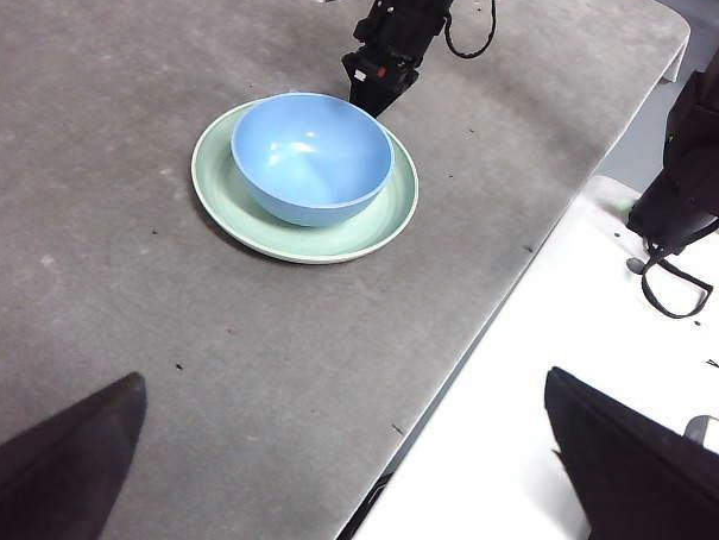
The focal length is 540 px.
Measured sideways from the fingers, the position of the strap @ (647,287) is 26.6 cm right.
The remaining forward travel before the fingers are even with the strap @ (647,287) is 33.8 cm.
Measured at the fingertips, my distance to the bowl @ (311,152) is 40.4 cm.
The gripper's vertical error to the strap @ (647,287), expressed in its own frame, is 12.5 cm down.
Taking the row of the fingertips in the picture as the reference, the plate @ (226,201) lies above it.
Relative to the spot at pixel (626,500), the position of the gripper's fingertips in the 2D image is higher.
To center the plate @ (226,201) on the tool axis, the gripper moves 10.5 cm left and 4.8 cm down.
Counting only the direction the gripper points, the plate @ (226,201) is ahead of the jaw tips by 34.5 cm.
